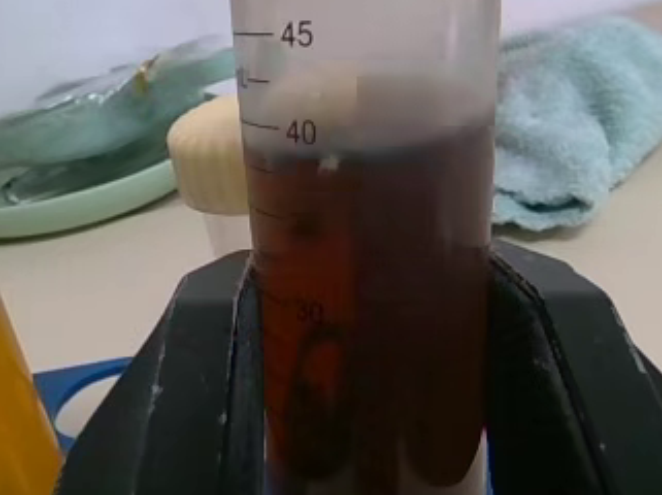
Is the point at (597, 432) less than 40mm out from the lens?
no
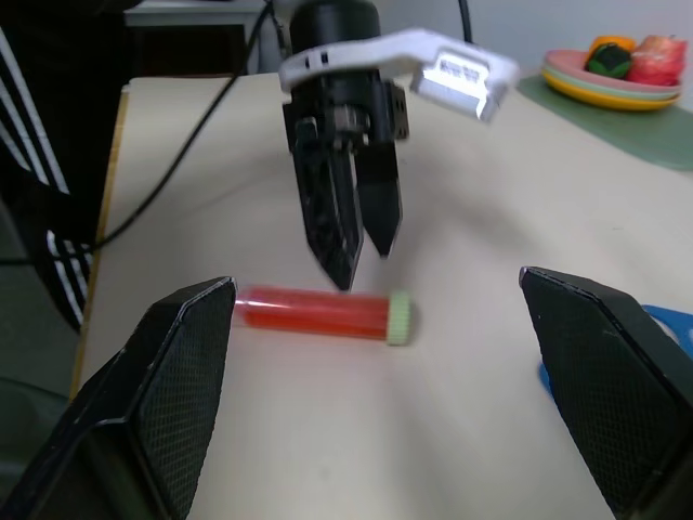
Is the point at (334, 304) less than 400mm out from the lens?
yes
